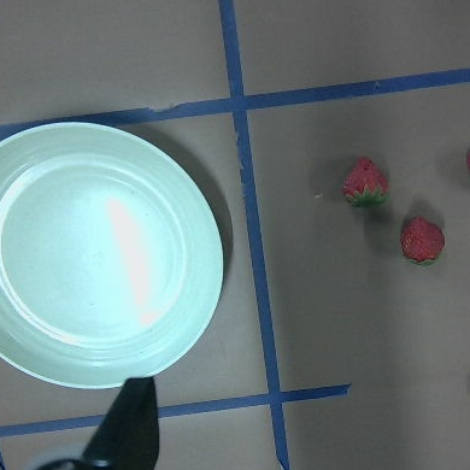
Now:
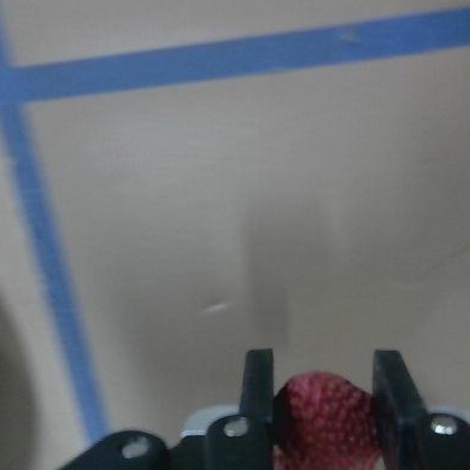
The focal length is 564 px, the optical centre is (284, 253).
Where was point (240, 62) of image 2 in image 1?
[331, 93]
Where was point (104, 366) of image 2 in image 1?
[266, 226]
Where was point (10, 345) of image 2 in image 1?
[224, 217]
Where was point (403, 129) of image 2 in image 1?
[393, 119]
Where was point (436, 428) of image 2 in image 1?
on the gripper
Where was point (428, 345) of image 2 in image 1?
[405, 210]
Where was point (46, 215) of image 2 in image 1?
[247, 157]
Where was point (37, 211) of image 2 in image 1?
[243, 155]
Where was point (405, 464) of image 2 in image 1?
on the gripper
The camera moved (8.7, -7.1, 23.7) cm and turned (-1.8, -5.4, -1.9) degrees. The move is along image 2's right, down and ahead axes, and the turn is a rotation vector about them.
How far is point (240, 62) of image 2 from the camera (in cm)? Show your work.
Same point in image 1: (331, 93)
Lens distortion: small
Corrected for the turn = (331, 93) rotated by (1.8, 5.4, 1.9) degrees = (392, 74)
Disparity in x = 392 − 240 = 152 px
Pixels from centre = 392 − 284 = 108 px
Depth = (focal length × move right − pixels from centre × move ahead) ÷ disparity = (564 × 8.7 − 108 × 23.7) ÷ 152 = (4906.8 − 2559.6) ÷ 152 = 2347.2 ÷ 152 = 15.4 cm
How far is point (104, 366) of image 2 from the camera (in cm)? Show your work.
Same point in image 1: (266, 226)
Lens distortion: small
Corrected for the turn = (266, 226) rotated by (1.8, 5.4, 1.9) degrees = (320, 208)
Disparity in x = 320 − 104 = 216 px
Pixels from centre = 320 − 284 = 36 px
Depth = (focal length × move right − pixels from centre × move ahead) ÷ disparity = (564 × 8.7 − 36 × 23.7) ÷ 216 = (4906.8 − 853.2) ÷ 216 = 4053.6 ÷ 216 = 18.8 cm
